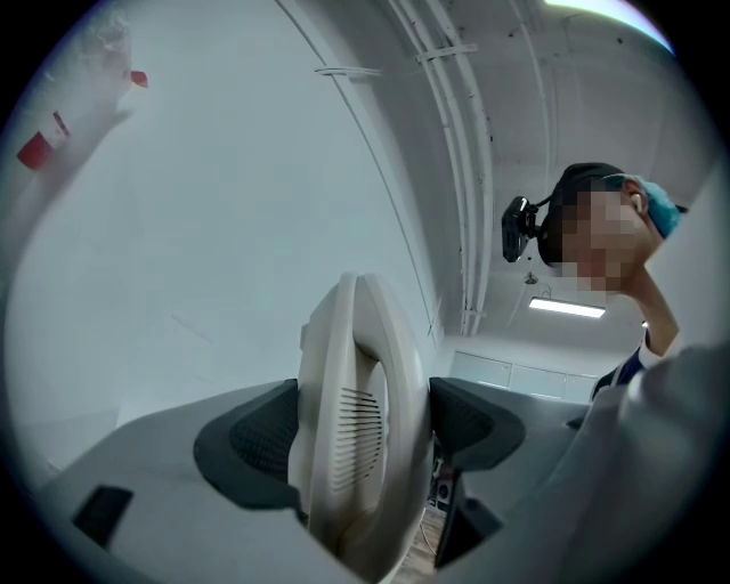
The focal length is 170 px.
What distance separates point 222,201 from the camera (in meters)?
0.353

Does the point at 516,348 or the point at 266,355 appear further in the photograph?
the point at 516,348

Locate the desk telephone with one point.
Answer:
(356,388)

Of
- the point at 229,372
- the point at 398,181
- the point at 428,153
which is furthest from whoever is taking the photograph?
the point at 428,153

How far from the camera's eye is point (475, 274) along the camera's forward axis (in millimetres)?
1967

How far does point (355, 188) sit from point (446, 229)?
1.986 m

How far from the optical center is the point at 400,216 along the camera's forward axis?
117.6 centimetres

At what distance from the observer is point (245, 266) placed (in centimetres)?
43.6

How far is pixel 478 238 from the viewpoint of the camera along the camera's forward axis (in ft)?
5.254

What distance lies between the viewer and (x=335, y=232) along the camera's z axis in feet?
2.320

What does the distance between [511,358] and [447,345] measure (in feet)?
4.197

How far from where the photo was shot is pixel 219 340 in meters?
0.389

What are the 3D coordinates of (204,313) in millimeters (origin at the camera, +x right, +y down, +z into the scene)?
(-413, 51, 355)

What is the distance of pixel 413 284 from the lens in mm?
1508

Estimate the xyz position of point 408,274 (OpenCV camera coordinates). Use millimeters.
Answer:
(378, -159, 1403)

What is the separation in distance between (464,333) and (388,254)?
301.5 centimetres

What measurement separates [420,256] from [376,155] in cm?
97.4

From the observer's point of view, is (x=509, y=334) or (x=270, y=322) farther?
(x=509, y=334)
